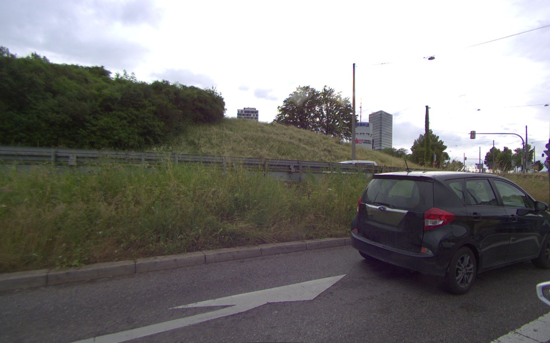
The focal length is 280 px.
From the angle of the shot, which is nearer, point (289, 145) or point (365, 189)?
point (365, 189)

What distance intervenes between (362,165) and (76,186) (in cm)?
885

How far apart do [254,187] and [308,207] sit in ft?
5.10

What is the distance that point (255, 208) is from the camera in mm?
6220

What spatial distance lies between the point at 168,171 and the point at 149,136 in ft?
60.1

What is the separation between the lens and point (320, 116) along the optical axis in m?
48.5

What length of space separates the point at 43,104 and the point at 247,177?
1825 centimetres

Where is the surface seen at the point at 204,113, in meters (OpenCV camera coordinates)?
(-8.14, -6.49, 31.65)

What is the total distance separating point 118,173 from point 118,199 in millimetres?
519

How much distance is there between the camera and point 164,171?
6.34m

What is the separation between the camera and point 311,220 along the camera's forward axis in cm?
634

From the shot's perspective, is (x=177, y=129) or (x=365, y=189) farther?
(x=177, y=129)

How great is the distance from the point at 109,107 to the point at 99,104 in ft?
2.16

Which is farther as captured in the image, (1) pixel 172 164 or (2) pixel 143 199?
(1) pixel 172 164

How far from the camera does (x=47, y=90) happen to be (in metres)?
19.5

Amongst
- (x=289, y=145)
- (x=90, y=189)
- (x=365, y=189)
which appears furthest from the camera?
(x=289, y=145)

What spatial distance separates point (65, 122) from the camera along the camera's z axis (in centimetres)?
1908

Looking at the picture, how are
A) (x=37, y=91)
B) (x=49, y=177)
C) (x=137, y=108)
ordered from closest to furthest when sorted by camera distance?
1. (x=49, y=177)
2. (x=37, y=91)
3. (x=137, y=108)

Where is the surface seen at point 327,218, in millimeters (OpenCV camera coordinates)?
(1183, 1017, 6625)

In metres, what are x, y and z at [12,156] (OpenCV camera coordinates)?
(-5.70, -0.35, 6.08)

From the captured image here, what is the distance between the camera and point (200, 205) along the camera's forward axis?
5.78 metres

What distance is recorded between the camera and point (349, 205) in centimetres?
431

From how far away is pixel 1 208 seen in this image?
4.40 metres
